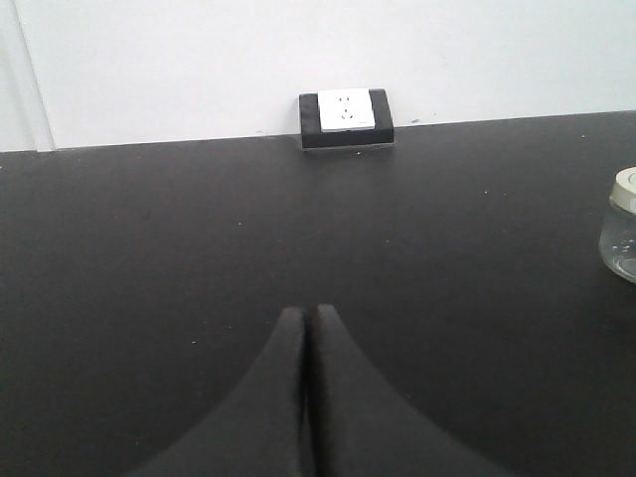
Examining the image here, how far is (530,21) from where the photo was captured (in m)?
0.794

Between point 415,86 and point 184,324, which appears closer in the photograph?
point 184,324

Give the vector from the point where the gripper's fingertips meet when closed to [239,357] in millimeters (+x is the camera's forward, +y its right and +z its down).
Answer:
(221, -49, 67)

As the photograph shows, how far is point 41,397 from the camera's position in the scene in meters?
0.315

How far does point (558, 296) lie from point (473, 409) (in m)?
0.148

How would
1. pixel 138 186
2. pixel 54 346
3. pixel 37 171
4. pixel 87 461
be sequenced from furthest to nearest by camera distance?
pixel 37 171
pixel 138 186
pixel 54 346
pixel 87 461

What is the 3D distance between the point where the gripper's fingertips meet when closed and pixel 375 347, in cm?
23.7

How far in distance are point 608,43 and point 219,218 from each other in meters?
0.719

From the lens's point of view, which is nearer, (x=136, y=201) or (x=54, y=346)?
(x=54, y=346)

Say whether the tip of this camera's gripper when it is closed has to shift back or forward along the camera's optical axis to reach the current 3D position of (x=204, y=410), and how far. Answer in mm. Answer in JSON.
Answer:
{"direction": "forward", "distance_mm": 179}

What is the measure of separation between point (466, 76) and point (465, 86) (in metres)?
0.018

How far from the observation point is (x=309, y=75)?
0.810 m

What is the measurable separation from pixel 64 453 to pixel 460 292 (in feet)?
0.975

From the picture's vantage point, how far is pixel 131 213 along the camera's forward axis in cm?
57.0

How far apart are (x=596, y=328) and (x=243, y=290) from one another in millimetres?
269

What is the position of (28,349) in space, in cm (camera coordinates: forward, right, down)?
(35.8, -20.5, 9.6)

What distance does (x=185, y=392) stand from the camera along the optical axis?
314 mm

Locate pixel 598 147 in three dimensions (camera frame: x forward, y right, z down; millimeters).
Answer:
(704, 412, -101)

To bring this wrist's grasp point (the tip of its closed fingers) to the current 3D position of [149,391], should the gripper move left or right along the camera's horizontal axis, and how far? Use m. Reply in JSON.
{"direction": "left", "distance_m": 0.103}

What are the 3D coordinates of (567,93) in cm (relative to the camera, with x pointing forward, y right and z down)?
(85.6, 44.8, -21.5)

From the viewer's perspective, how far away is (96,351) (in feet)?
1.158

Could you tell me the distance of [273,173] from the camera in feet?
2.199

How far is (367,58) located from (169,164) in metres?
0.362

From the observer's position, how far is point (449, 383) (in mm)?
312

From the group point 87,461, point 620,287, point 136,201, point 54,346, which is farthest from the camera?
point 136,201

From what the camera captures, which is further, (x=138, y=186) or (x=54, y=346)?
(x=138, y=186)

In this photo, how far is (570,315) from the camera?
0.367 meters
